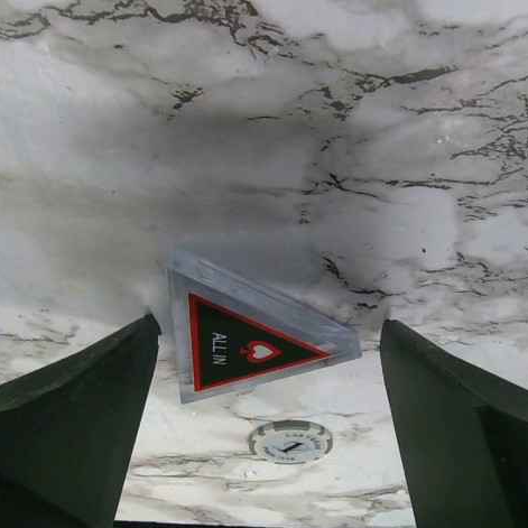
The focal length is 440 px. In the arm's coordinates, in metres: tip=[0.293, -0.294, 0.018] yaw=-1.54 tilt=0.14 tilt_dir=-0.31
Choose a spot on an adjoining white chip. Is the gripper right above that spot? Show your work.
Adjoining white chip: at (287, 442)
Where the gripper would land: (267, 329)
Gap right in the image ≈ 0.006 m
Gap up in the image ≈ -0.083 m
Image right, in the arm's axes = (cos(yaw), sin(yaw)) = (cos(-1.54), sin(-1.54)) = (0.031, -1.000)
Image up, in the arm's axes = (-sin(yaw), cos(yaw)) = (1.000, 0.031)
Move = gap right × image right + gap up × image up = 0.006 × (0.031, -1.000) + (-0.083) × (1.000, 0.031) = (-0.083, -0.009) m
Goal = tip + move = (0.293, -0.294) + (-0.083, -0.009) = (0.210, -0.303) m
Length of the move = √((-0.083)² + (-0.009)²) = 0.083 m
Lined up (within 0.02 m)? 0.083 ≥ 0.02, so no
